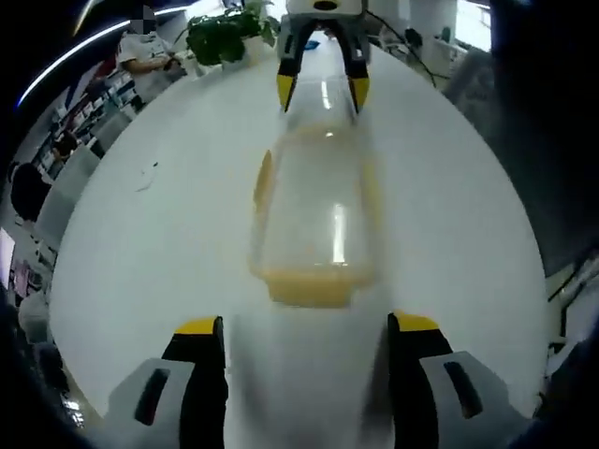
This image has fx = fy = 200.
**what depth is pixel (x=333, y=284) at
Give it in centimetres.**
Depth: 14.6 cm.

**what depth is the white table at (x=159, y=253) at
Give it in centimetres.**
Depth: 18.0 cm.

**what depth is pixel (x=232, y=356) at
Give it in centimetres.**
Depth: 12.5 cm.

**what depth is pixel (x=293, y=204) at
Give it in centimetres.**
Depth: 18.6 cm.

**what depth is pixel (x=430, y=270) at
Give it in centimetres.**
Depth: 13.9 cm.

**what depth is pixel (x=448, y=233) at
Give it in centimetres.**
Depth: 15.2 cm.

